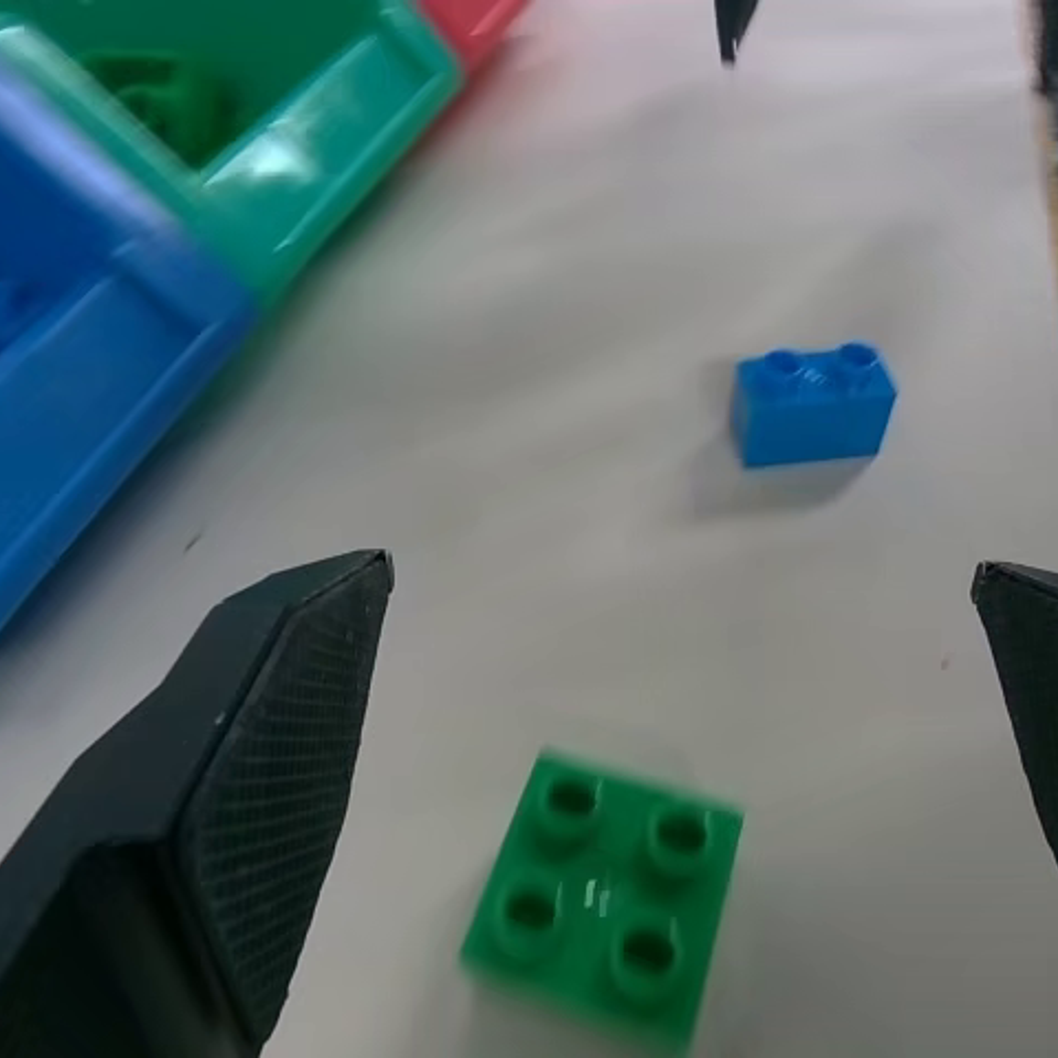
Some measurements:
Suppose a cable pulls the green block near (596,920) and the small blue block near (803,406) toward the lens at the same speed. Does the green block near (596,920) arrive first?
Yes

To tow the blue bin near (78,320) further from the centre of the photo, which side of it should the rope be tied to, left or right?
Left

If the small blue block near (803,406) were moved to the other side of the green block near (596,920), which way would it travel in the picture, left or right?
Left

Would nudging the small blue block near (803,406) rightward in the camera's view give it more room from the green block near (596,920)?
Yes

In OpenGL-style texture coordinates with v = 0 at the bottom of the image, which has the greater v, the small blue block near (803,406) or the green block near (596,920)?
The small blue block

With two side-by-side cameras at this spot, which would have the bigger pixel offset between views: the small blue block near (803,406) or the green block near (596,920)?
The green block

